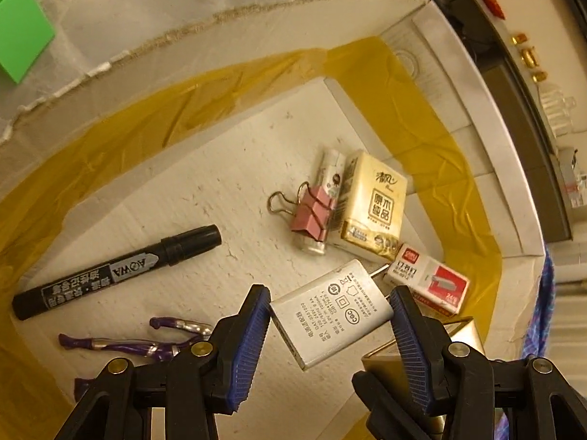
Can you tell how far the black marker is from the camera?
about 121 mm

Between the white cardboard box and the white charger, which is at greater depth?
the white charger

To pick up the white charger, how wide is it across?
about 29 mm

